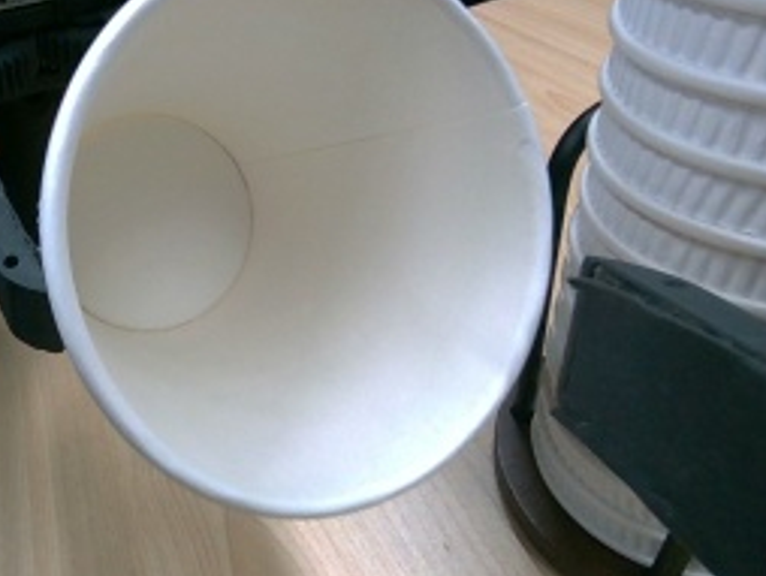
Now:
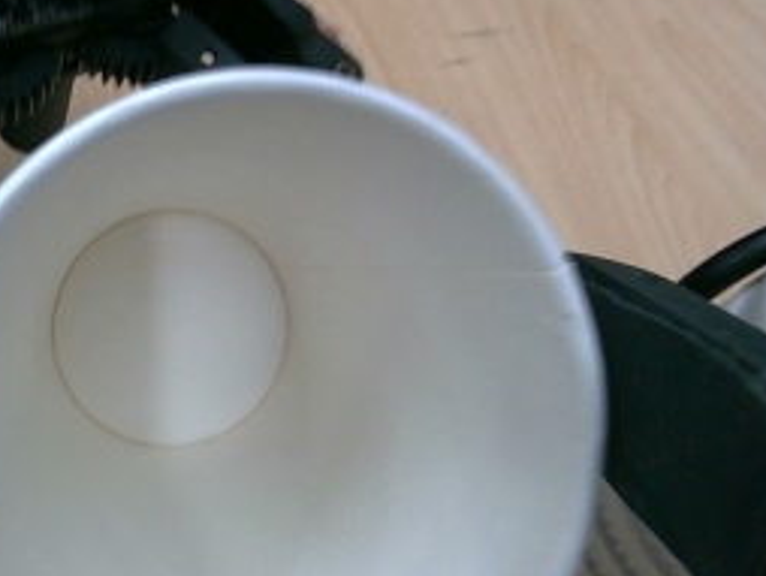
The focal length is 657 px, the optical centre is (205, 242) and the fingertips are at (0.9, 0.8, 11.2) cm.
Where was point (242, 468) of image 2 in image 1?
[229, 334]
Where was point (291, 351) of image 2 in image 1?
[255, 237]
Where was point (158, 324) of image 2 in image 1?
[144, 227]
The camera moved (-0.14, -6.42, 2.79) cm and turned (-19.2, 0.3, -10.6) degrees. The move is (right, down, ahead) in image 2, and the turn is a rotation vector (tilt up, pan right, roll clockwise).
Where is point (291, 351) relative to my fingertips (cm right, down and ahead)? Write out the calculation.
Same point in image 1: (255, 237)
Lens distortion: small
With the camera's turn undone = (255, 237) rotated by (19.2, -0.3, 10.6) degrees = (276, 19)
Disparity in y = 19 - 351 = -332 px
Pixels from centre = 19 - 242 = -223 px
Depth = (focal length * move down - pixels from centre * move ahead) / disparity = (657 * (-6.42) - (-223) * 2.79) / (-332) = (-4217.94 - (-622.17)) / (-332) = -3595.77 / (-332) = 10.8 cm
Right of the camera = (x - centre x) * depth / focal length = (291 - 205) * 10.8 / 657 = 1.4 cm
Down from the camera = (y - centre y) * depth / focal length = (351 - 242) * 10.8 / 657 = 1.8 cm
Offset = (right, down, depth) - fingertips = (1.4, 1.8, 10.8) - (0.9, 0.8, 11.2) = (0.5, 1.0, -0.4) cm
Is that point where the fingertips would close? yes
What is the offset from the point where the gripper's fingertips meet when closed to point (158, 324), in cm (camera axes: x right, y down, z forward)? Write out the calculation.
Same point in image 1: (144, 227)
Lens distortion: small
With the camera's turn undone = (144, 227) rotated by (19.2, -0.3, 10.6) degrees = (162, -15)
Disparity in y = -15 - 324 = -339 px
Pixels from centre = -15 - 242 = -257 px
Depth = (focal length * move down - pixels from centre * move ahead) / disparity = (657 * (-6.42) - (-257) * 2.79) / (-339) = (-4217.94 - (-717.03)) / (-339) = -3500.91 / (-339) = 10.3 cm
Right of the camera = (x - centre x) * depth / focal length = (158 - 205) * 10.3 / 657 = -0.7 cm
Down from the camera = (y - centre y) * depth / focal length = (324 - 242) * 10.3 / 657 = 1.3 cm
Offset = (right, down, depth) - fingertips = (-0.7, 1.3, 10.3) - (0.9, 0.8, 11.2) = (-1.6, 0.5, -0.9) cm
Is that point where the fingertips would close? yes
